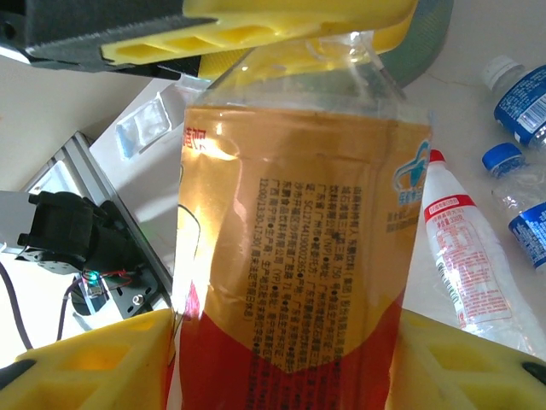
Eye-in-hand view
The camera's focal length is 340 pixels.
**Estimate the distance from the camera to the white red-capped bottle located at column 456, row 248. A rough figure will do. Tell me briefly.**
0.28 metres, roughly.

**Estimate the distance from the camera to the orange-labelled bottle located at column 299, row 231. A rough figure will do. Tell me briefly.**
0.06 metres, roughly.

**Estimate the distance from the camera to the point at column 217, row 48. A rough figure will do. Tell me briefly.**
0.07 metres, roughly.

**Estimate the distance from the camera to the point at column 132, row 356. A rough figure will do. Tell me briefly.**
0.07 metres, roughly.

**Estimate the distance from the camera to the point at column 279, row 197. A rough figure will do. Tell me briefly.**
0.06 metres, roughly.

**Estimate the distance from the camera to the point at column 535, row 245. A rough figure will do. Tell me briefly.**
0.27 metres, roughly.

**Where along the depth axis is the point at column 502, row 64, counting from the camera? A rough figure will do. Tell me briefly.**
I'd estimate 0.33 metres.

